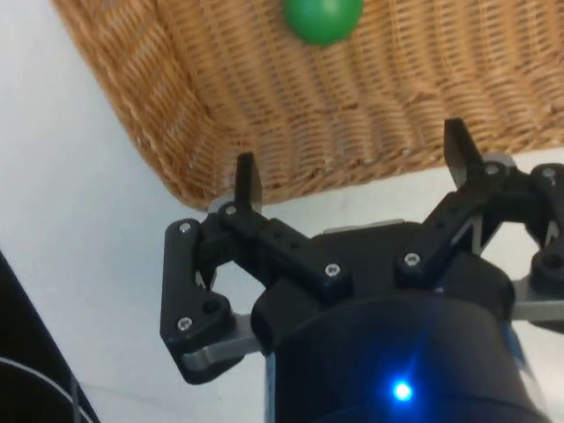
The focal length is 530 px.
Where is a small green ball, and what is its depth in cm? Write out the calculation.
Pixel: (323, 22)
Edge pixels: (287, 22), (357, 22)
Size in the image = 357 - 287 = 70 px
Real size ≈ 3.9 cm
Depth = focal length × real size / size in the image = 530 × 3.9 / 70 = 29.5 cm
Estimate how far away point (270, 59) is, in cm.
33.4
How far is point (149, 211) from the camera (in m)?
0.44
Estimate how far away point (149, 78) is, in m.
0.32
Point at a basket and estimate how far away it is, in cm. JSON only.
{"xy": [208, 81], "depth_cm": 34.5}
